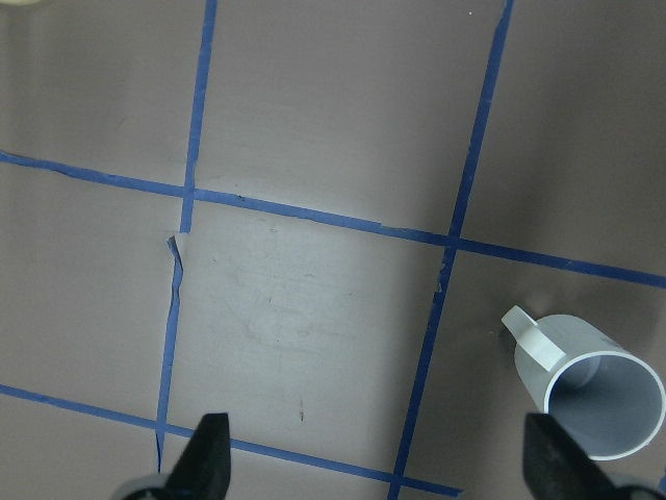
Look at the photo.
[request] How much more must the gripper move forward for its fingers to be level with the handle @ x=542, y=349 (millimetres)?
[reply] Estimated 189 millimetres.
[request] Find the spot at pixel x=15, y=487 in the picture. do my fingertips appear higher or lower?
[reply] In the picture, the fingertips appear higher than the spot at pixel x=15, y=487.
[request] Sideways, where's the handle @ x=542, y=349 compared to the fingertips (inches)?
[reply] That's 5.4 inches to the right.
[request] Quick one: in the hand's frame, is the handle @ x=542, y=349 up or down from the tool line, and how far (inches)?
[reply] It's 1.4 inches down in the gripper's frame.
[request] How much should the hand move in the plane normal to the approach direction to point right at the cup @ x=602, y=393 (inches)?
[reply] The gripper should go 8.3 inches to the right and 3.5 inches down.
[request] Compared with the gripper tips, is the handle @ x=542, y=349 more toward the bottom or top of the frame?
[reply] The handle @ x=542, y=349 is nearer the top of the frame than the gripper tips.
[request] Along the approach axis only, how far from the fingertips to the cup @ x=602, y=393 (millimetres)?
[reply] 240 millimetres in the pointing direction.
